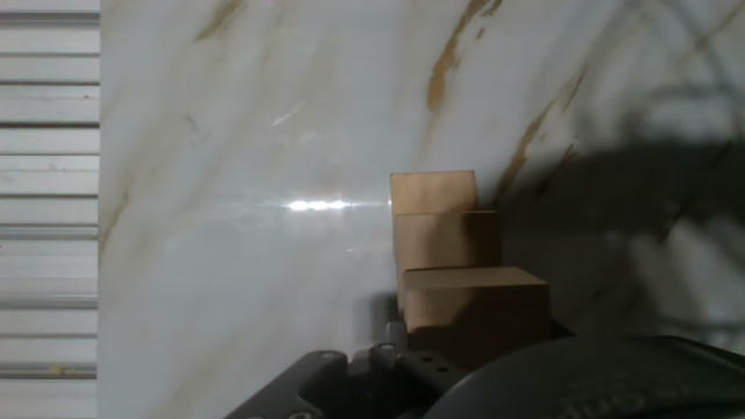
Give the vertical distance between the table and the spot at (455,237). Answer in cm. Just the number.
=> 11.6
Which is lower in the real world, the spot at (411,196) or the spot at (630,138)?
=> spot at (630,138)
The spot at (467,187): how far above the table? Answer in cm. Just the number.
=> 4.7
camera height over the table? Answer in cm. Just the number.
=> 34.2
